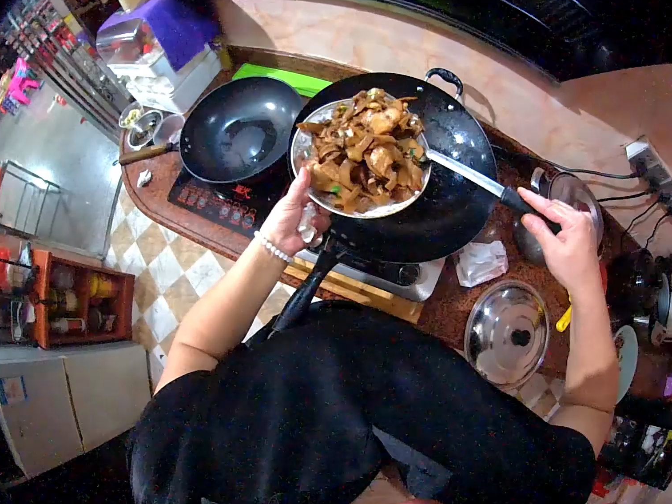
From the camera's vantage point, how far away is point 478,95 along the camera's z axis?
551 millimetres

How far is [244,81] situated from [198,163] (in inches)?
12.25

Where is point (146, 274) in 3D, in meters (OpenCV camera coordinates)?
(-1.146, 0.130, 1.356)

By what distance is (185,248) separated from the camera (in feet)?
4.718

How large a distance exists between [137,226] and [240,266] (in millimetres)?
1740

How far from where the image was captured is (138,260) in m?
1.347

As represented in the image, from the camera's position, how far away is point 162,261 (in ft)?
4.511

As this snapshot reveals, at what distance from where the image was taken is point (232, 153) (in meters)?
0.664

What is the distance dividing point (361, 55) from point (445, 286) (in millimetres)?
650

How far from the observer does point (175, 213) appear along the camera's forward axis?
674mm

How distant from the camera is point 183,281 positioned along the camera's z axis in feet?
4.478

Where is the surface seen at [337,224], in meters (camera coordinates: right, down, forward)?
(0.003, -0.048, 0.476)

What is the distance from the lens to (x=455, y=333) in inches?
23.96

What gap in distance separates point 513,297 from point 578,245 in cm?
50.1

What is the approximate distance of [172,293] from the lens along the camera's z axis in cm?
136.8

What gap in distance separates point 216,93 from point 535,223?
90.0 centimetres

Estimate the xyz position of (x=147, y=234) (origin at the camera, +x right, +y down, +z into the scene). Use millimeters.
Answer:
(-1200, -112, 1434)
